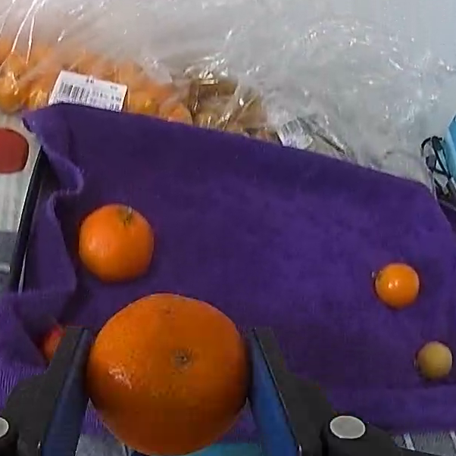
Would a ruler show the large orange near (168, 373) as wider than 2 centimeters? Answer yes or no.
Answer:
yes
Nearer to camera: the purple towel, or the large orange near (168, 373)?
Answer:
large orange
